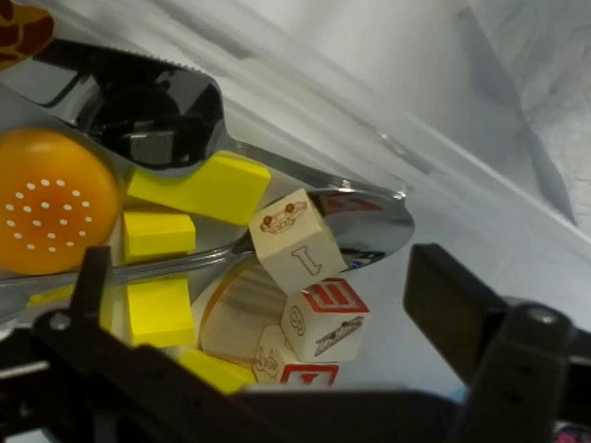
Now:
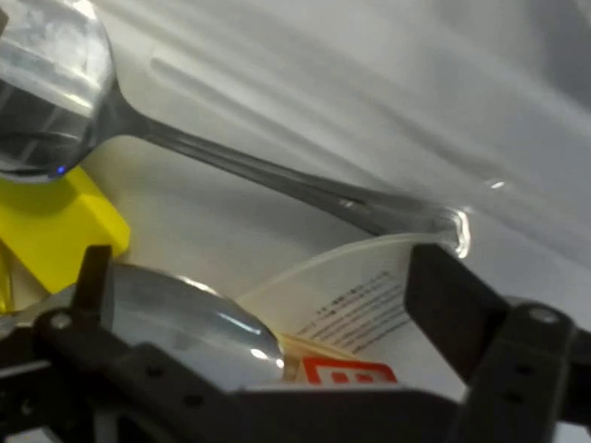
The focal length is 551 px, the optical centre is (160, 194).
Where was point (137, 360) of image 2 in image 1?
on the gripper
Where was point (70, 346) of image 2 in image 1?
on the gripper
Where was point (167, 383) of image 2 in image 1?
on the gripper
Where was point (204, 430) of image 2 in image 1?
on the gripper
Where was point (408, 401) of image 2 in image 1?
on the gripper
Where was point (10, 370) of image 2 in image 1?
on the gripper
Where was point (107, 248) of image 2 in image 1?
on the gripper
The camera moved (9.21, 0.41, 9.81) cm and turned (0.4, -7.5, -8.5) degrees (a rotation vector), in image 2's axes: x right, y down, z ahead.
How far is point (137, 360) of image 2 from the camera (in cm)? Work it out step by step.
Match in image 1: it moves with the camera, so can't triangulate
Depth ≈ 9.4 cm
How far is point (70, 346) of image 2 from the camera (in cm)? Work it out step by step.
Match in image 1: it moves with the camera, so can't triangulate
Depth ≈ 10.5 cm
